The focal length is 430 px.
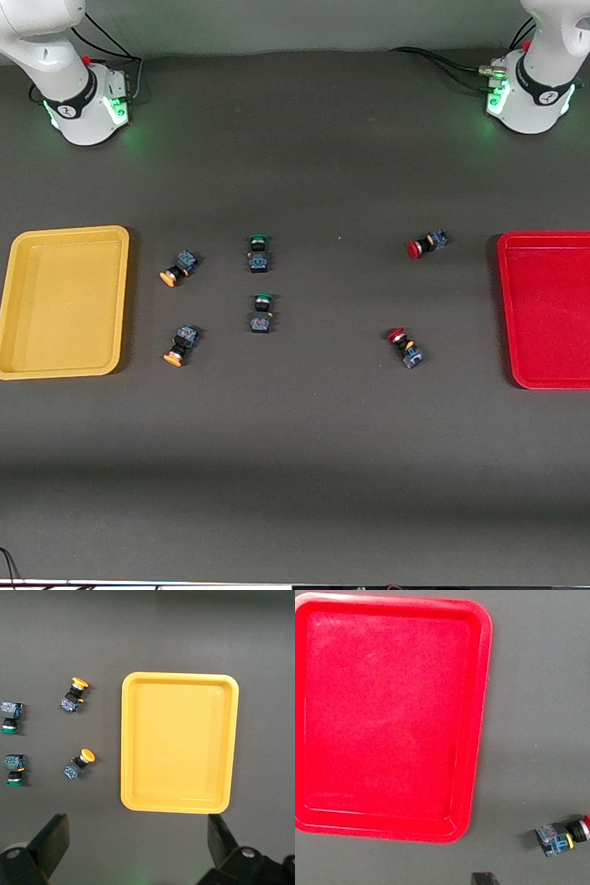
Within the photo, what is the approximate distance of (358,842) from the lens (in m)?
0.635

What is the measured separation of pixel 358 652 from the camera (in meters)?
0.571

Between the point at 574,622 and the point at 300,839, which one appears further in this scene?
the point at 300,839

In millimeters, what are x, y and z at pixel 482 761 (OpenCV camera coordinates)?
(53, 34, 621)

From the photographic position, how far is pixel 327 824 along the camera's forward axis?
0.607 meters

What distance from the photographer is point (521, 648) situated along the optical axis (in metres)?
0.589

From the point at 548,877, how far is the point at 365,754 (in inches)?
13.03

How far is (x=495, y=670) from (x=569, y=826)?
24.5 cm

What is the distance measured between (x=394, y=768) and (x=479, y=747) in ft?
0.404

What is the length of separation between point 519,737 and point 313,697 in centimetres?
29.1

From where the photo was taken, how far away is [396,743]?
1.982ft

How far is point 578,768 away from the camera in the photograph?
2.084 feet

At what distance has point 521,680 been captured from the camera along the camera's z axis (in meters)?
0.599

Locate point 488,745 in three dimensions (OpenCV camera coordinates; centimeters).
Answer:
(6.2, 1.2, 61.7)

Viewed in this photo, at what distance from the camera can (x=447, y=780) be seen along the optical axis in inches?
24.50

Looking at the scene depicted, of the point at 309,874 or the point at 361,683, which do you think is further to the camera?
the point at 309,874

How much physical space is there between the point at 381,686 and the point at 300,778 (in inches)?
6.93

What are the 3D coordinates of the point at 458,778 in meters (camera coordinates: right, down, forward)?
(0.021, 0.057, 0.614)

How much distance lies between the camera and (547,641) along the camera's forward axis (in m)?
0.590

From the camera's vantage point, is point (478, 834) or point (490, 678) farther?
point (478, 834)

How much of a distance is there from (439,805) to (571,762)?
0.193 m
